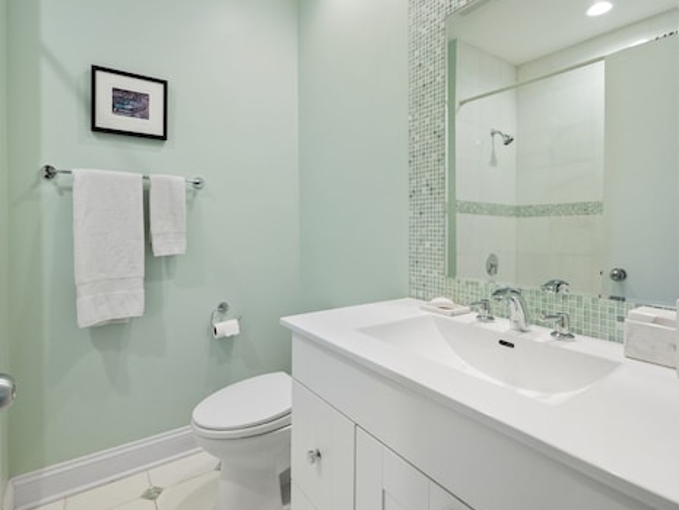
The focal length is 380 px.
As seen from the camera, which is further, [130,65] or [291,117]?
[291,117]

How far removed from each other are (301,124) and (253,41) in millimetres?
504

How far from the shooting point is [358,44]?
1696 mm

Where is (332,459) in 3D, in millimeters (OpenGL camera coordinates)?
(-22, -521, -1012)

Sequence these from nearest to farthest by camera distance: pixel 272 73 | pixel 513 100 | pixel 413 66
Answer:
pixel 513 100, pixel 413 66, pixel 272 73

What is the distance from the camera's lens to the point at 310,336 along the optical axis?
1068mm

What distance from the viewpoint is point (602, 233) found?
1.01 metres

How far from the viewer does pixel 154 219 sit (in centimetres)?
169

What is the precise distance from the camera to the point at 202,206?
1895 mm

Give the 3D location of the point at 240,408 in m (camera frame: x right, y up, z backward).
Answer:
(-0.38, -0.58, -1.48)

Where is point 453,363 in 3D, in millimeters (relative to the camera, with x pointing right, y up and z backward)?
(333, -316, -1162)

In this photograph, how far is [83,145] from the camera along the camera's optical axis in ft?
5.20

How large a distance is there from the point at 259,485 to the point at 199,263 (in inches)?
39.8

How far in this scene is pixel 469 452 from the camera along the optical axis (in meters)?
0.68

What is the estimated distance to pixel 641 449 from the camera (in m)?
0.54

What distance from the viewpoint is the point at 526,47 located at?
3.67 ft

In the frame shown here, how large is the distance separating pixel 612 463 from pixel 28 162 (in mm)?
1970

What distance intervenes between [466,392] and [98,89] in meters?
1.81

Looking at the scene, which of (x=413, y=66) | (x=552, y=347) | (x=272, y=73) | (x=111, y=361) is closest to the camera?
(x=552, y=347)

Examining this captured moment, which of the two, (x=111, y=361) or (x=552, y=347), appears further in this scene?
(x=111, y=361)

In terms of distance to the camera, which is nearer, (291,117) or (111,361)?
(111,361)

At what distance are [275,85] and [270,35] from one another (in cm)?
27

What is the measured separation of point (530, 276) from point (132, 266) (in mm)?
1552
